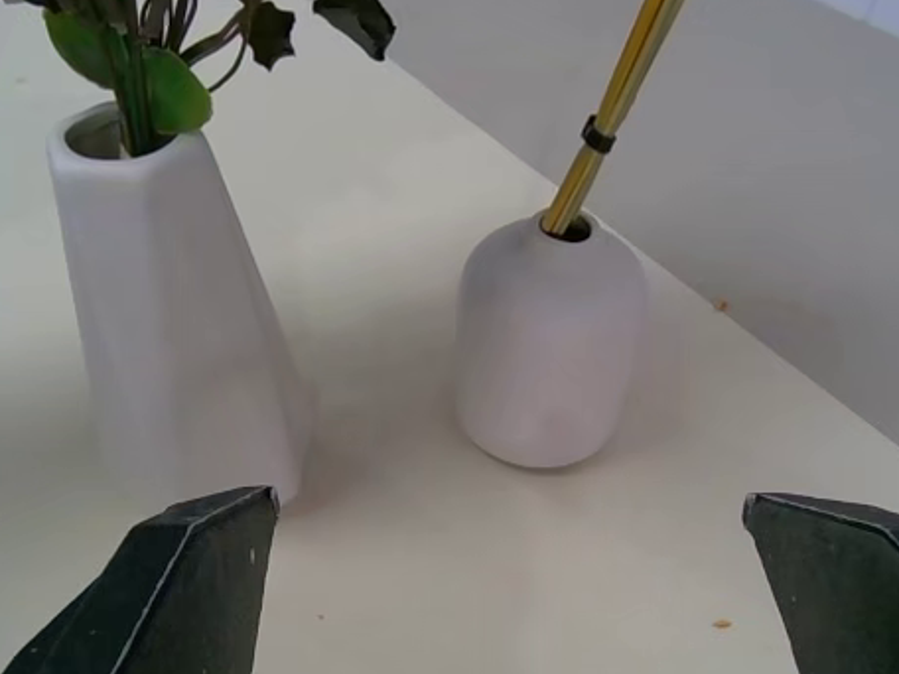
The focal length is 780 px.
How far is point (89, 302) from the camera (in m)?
0.23
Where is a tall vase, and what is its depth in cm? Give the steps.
Position in the image: (200, 395)
Edge pixels: (80, 326), (266, 290)
Size in pixels = √((266 − 80)² + (326 − 290)²) = 189 px
True size ≈ 5.7 cm
Distance from the camera = focal length × true size ÷ size in pixels = 780 × 5.7 ÷ 189 = 23.5 cm
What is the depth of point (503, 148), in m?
0.49
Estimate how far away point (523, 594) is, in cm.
28.3
